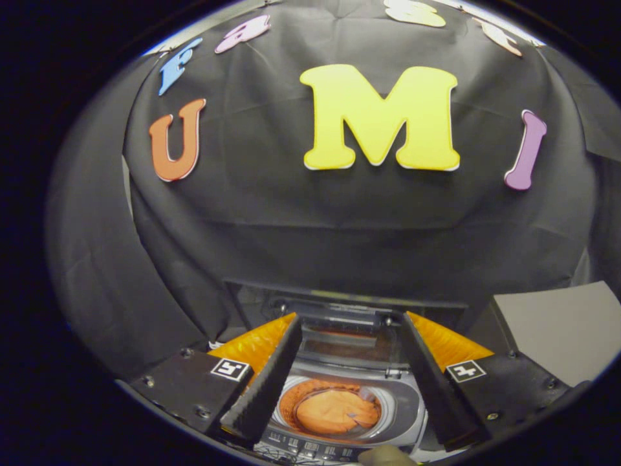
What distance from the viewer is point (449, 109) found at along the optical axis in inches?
12.38

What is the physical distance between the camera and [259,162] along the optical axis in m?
0.518

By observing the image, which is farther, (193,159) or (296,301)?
(193,159)

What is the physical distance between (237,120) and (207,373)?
603 millimetres

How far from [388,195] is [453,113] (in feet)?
0.932

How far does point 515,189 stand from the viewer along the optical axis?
37.8cm

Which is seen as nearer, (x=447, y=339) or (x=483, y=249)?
(x=447, y=339)

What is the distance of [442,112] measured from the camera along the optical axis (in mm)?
323

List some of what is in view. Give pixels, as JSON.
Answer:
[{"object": "small grey top-loading washing machine", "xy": [403, 399]}, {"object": "flat pale grey panel", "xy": [561, 323]}, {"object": "orange cloth", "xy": [334, 411]}]

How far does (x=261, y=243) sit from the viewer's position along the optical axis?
0.652 meters

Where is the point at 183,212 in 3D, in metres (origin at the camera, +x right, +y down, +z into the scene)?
(-0.477, -0.089, 0.681)

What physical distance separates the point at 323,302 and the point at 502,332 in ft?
0.823

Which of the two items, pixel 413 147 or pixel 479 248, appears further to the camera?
pixel 479 248

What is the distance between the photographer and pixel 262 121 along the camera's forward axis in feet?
1.501

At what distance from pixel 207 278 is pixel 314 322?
735 mm

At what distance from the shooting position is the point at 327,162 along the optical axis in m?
0.458

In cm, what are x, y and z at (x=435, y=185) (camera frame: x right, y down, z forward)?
(28.9, -13.6, 43.0)

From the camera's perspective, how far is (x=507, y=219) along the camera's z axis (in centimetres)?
42.6
